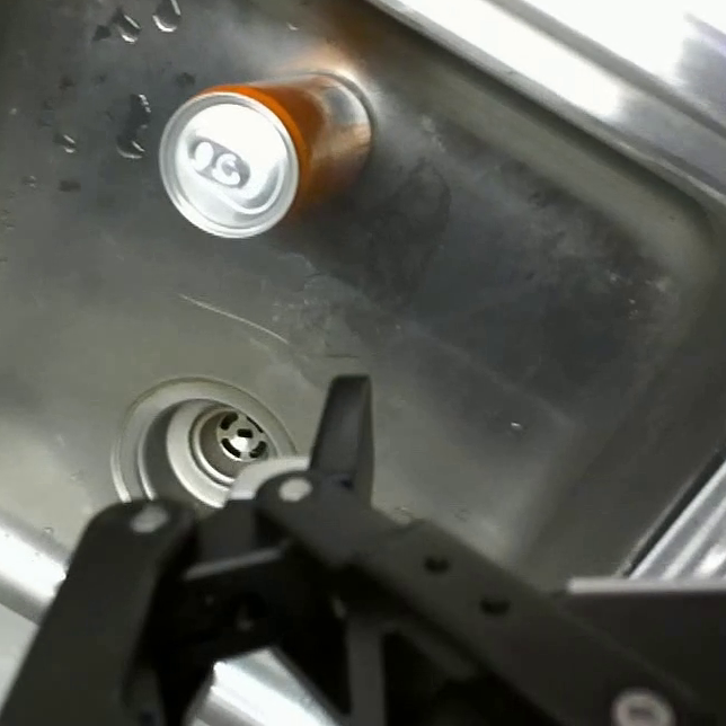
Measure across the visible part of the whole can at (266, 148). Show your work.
Real span ~ 5.3 cm
Edge pixels: (258, 82), (275, 224)
Span in pixels = sqrt((275 - 258)**2 + (224 - 82)**2) = 143 px
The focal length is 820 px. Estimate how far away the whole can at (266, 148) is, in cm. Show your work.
Depth = focal length * real span / span in pixels = 820 * 5.3 / 143 = 30.4 cm
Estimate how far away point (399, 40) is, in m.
0.376
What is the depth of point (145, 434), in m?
0.485
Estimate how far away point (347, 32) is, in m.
0.380
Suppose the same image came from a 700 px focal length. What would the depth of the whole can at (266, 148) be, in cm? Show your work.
Depth = focal length * real span / span in pixels = 700 * 5.3 / 143 = 25.9 cm
